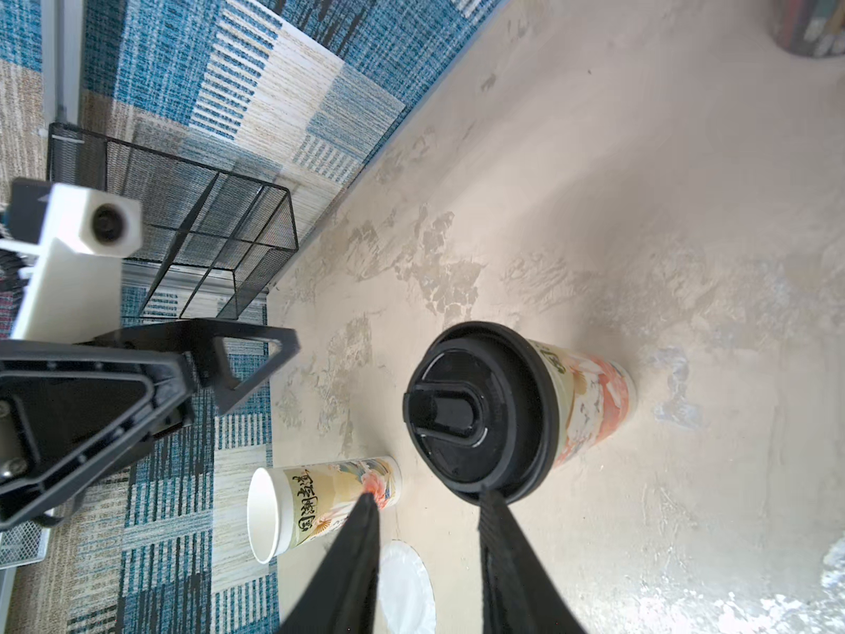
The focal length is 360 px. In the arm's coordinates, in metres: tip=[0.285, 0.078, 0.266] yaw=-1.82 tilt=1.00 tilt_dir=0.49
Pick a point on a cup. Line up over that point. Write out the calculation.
Cup: pixel (299, 505)
Spot straight below the gripper: (680, 439)
Gap right in the picture ≈ -0.314 m
Gap up in the picture ≈ -0.077 m
Picture right, in the arm's axes = (cos(yaw), sin(yaw)) = (cos(-1.82), sin(-1.82)) = (-0.247, -0.969)
Picture up, in the arm's axes = (-sin(yaw), cos(yaw)) = (0.969, -0.247)
Move = gap right × picture right + gap up × picture up = -0.314 × (-0.247, -0.969) + (-0.077) × (0.969, -0.247) = (0.003, 0.323) m
New position = tip + move = (0.285, 0.078) + (0.003, 0.323) = (0.288, 0.401) m
Distance to move = √(0.003² + 0.323²) = 0.323 m
Lined up before the move (within 0.02 m)? 0.323 ≥ 0.02, so no
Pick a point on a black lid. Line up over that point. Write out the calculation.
Black lid: pixel (479, 419)
Spot straight below the gripper: (680, 439)
Gap right in the picture ≈ -0.039 m
Gap up in the picture ≈ 0.019 m
Picture right, in the arm's axes = (cos(yaw), sin(yaw)) = (cos(-1.82), sin(-1.82)) = (-0.247, -0.969)
Picture up, in the arm's axes = (-sin(yaw), cos(yaw)) = (0.969, -0.247)
Move = gap right × picture right + gap up × picture up = -0.039 × (-0.247, -0.969) + 0.019 × (0.969, -0.247) = (0.028, 0.033) m
New position = tip + move = (0.285, 0.078) + (0.028, 0.033) = (0.313, 0.111) m
Distance to move = √(0.028² + 0.033²) = 0.043 m
Lined up before the move (within 0.02 m)? 0.043 ≥ 0.02, so no
